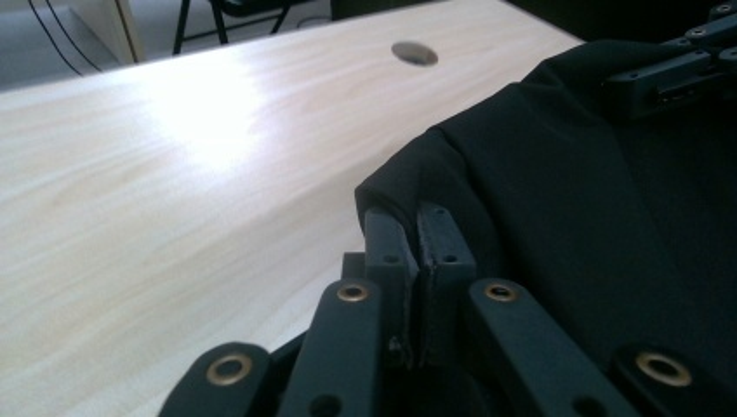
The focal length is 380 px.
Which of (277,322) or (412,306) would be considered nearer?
(412,306)

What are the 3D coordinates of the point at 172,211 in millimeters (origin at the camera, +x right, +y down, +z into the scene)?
(-112, 1, 215)

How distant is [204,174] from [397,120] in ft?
0.51

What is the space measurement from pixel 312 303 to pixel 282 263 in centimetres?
2.8

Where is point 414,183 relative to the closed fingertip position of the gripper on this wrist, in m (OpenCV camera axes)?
(0.005, -0.016, 0.008)

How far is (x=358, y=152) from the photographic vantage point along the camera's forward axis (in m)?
0.28

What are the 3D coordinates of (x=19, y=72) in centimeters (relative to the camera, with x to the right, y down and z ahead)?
(-110.1, -43.2, 118.4)

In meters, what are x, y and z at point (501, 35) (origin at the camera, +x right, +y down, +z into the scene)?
(0.164, -0.214, 0.463)

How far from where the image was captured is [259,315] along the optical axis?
0.609ft

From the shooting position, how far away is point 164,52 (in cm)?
141.0

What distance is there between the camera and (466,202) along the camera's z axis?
0.14 m

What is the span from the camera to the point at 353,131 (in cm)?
29.2

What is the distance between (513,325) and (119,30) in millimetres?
1570

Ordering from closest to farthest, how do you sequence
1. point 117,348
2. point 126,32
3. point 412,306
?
1. point 412,306
2. point 117,348
3. point 126,32

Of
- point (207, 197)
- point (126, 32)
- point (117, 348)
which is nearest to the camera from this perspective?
point (117, 348)

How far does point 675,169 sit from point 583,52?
0.07 m

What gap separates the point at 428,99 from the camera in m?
0.34

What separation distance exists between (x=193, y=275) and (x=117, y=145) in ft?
0.37

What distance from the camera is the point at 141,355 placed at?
0.16 m

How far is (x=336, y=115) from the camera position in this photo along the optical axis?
301 mm

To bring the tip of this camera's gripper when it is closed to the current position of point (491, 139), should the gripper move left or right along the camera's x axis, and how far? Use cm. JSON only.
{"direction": "right", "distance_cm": 4.4}

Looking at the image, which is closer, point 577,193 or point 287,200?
point 577,193

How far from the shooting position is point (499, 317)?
0.06 metres

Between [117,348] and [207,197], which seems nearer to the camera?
[117,348]

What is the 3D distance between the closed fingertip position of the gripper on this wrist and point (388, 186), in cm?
1.5

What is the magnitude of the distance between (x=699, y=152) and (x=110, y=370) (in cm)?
28.9

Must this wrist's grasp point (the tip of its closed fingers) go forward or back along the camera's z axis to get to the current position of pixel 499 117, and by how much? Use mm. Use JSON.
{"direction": "forward", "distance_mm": 58}
